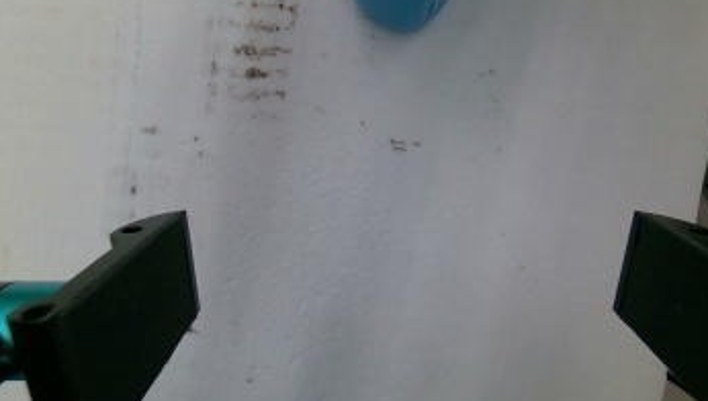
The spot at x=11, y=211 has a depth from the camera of 23.1 centimeters.
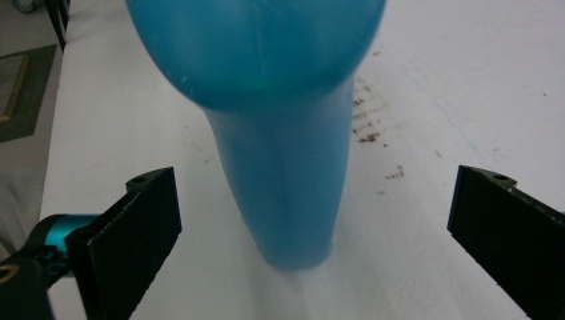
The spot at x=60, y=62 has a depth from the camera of 152.9 centimeters.
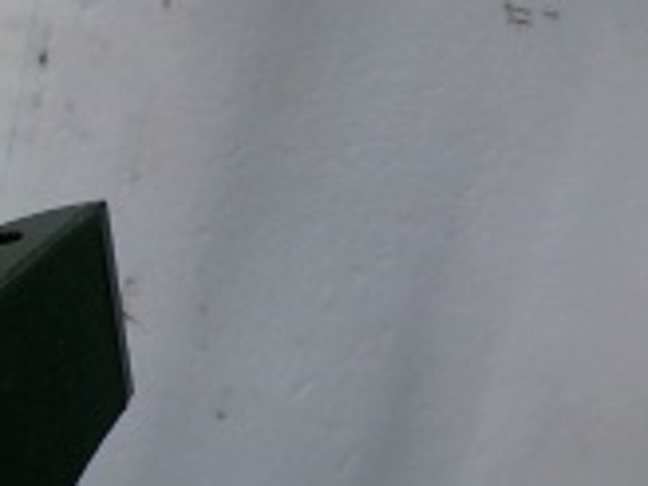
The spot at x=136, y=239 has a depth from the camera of 26.0 centimeters.
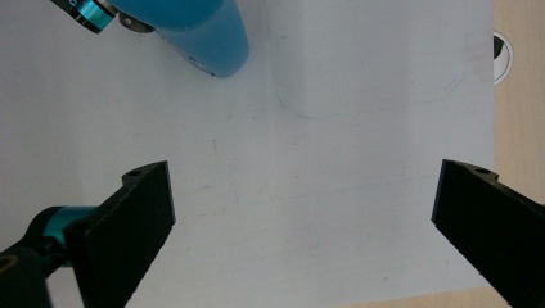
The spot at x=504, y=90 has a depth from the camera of 28.1 centimeters.
